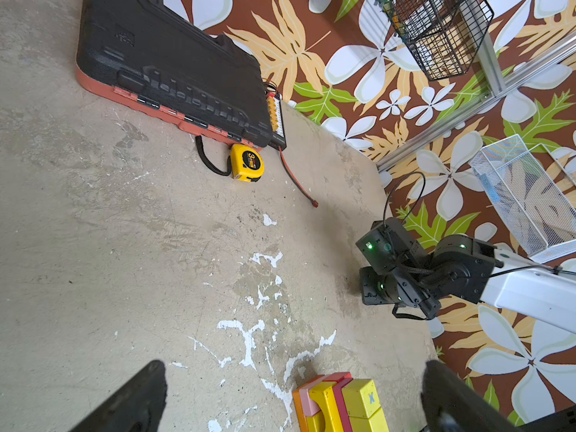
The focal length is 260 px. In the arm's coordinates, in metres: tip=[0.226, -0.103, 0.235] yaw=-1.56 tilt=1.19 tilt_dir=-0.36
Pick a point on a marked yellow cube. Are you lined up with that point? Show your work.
Marked yellow cube: pixel (370, 429)
Spot straight below the gripper: (121, 402)
Error right in the image ≈ 0.231 m
Error up in the image ≈ -0.024 m
Image right, in the arm's axes = (cos(yaw), sin(yaw)) = (cos(-1.56), sin(-1.56)) = (0.011, -1.000)
Image up, in the arm's axes = (-sin(yaw), cos(yaw)) = (1.000, 0.011)
Move = error right × image right + error up × image up = 0.231 × (0.011, -1.000) + (-0.024) × (1.000, 0.011) = (-0.021, -0.231) m
New position = tip + move = (0.226, -0.103) + (-0.021, -0.231) = (0.205, -0.334) m
Distance to move = √((-0.021)² + (-0.231)²) = 0.232 m
Lined up (within 0.02 m)? 0.232 ≥ 0.02, so no
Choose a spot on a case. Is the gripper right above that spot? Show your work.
Case: pixel (150, 63)
Spot straight below the gripper: (121, 402)
Error right in the image ≈ -0.090 m, ignoring height (the point only appears right of the landing spot because of the viewpoint)
Error up in the image ≈ 0.331 m
Image right, in the arm's axes = (cos(yaw), sin(yaw)) = (cos(-1.56), sin(-1.56)) = (0.011, -1.000)
Image up, in the arm's axes = (-sin(yaw), cos(yaw)) = (1.000, 0.011)
Move = error right × image right + error up × image up = -0.090 × (0.011, -1.000) + 0.331 × (1.000, 0.011) = (0.330, 0.094) m
New position = tip + move = (0.226, -0.103) + (0.330, 0.094) = (0.556, -0.009) m
Distance to move = √(0.330² + 0.094²) = 0.343 m
Lined up (within 0.02 m)? 0.343 ≥ 0.02, so no
